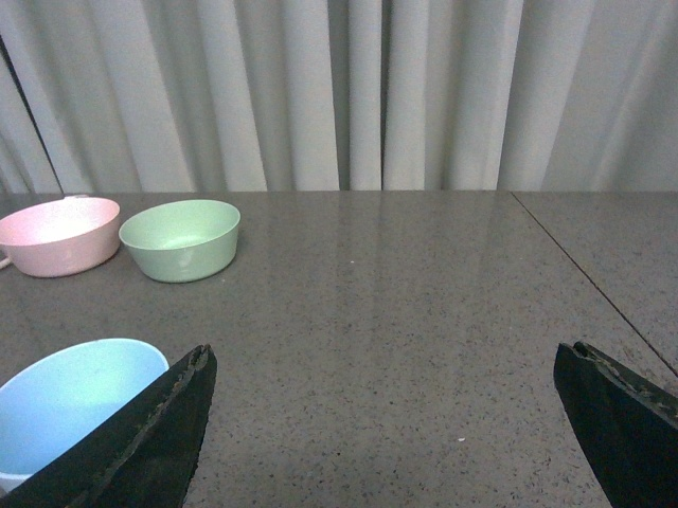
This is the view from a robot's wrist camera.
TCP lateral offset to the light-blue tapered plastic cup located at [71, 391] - left: 14.9 cm
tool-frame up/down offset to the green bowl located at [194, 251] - down: 11.6 cm
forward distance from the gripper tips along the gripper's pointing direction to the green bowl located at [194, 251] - 26.0 cm
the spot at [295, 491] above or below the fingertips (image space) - below
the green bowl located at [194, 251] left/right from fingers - left: 14.1 cm
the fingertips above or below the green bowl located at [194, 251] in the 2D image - below
